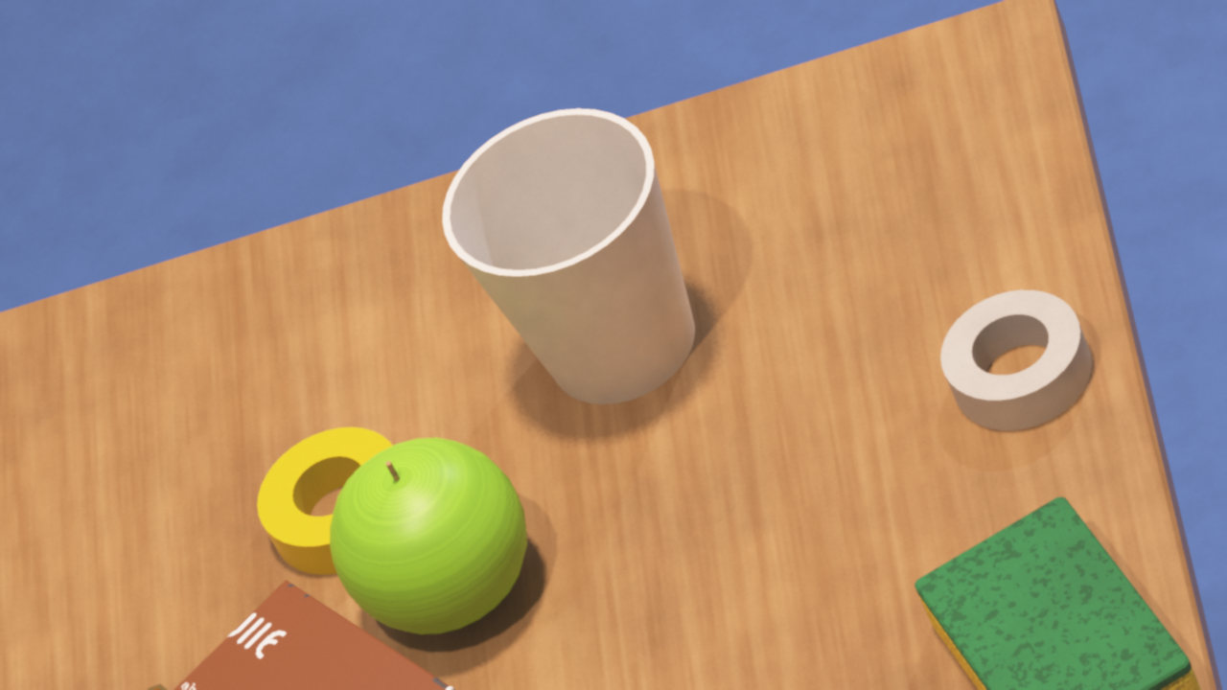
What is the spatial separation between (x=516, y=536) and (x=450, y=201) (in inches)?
5.77

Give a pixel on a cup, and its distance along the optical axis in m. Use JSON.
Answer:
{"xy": [563, 214], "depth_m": 2.139}

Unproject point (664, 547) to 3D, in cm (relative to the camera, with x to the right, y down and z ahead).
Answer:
(2.1, 8.2, 206.6)

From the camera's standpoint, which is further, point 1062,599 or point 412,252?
point 412,252

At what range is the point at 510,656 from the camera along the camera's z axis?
2.054 m

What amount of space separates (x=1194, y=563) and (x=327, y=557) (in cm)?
112.8

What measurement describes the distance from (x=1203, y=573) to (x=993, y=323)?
108.9 cm

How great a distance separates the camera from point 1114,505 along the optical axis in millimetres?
2005

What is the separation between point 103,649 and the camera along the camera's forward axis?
6.987 ft

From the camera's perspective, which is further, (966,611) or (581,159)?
(581,159)

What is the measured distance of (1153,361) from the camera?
10.659ft

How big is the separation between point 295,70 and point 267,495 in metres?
1.590

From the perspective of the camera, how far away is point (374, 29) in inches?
145.62

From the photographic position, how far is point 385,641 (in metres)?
2.081

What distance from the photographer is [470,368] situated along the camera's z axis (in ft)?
7.115

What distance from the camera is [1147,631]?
1.924 m

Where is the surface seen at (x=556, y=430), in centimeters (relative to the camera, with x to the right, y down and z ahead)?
(-2.4, 3.6, 212.8)

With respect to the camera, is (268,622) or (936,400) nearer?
(268,622)
